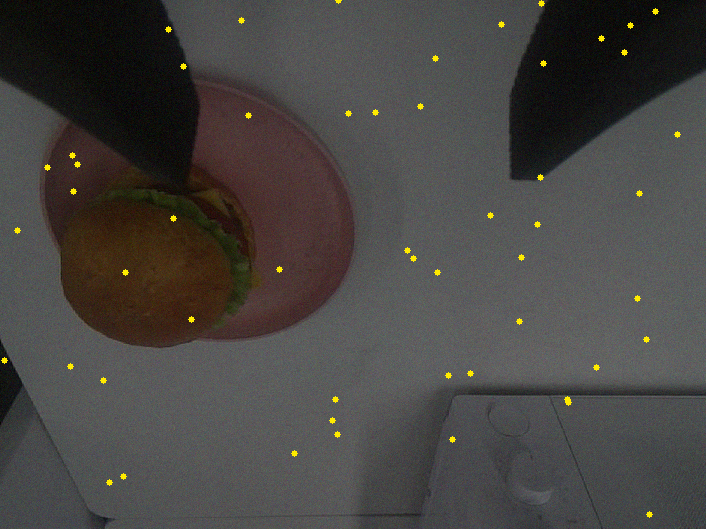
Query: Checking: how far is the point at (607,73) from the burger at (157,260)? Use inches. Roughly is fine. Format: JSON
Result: {"result_in": 11}
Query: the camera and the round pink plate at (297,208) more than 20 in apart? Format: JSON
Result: {"result": false}
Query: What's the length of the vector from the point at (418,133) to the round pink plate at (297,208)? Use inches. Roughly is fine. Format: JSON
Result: {"result_in": 4}
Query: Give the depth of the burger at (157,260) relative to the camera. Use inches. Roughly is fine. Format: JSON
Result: {"result_in": 12}
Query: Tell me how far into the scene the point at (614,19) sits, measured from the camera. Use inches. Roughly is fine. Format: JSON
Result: {"result_in": 3}
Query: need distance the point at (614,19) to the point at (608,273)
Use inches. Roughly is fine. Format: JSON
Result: {"result_in": 16}
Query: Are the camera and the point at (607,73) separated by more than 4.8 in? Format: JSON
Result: {"result": false}
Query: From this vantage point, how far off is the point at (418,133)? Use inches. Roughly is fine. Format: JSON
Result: {"result_in": 15}
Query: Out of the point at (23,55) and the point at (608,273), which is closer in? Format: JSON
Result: {"result": "point at (23,55)"}
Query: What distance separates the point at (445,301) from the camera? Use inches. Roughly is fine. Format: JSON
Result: {"result_in": 18}
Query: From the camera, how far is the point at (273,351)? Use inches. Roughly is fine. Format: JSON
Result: {"result_in": 19}
